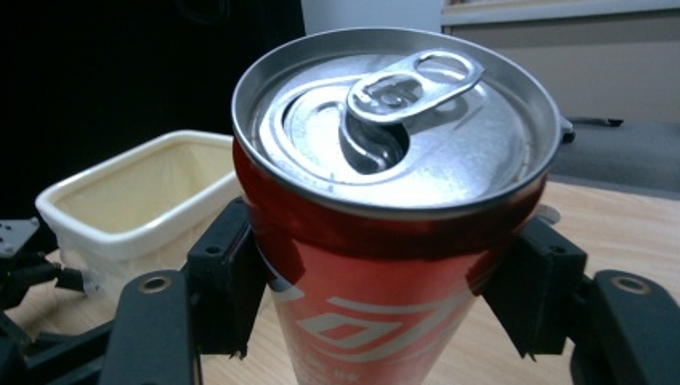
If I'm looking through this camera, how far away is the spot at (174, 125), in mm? 1412 millimetres
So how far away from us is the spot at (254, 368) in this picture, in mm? 296 millimetres
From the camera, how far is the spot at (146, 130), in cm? 133.7 centimetres
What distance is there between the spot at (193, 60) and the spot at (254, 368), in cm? 140.5 centimetres
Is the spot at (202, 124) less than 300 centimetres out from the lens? yes
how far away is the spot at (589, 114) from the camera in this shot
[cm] 130.2 centimetres
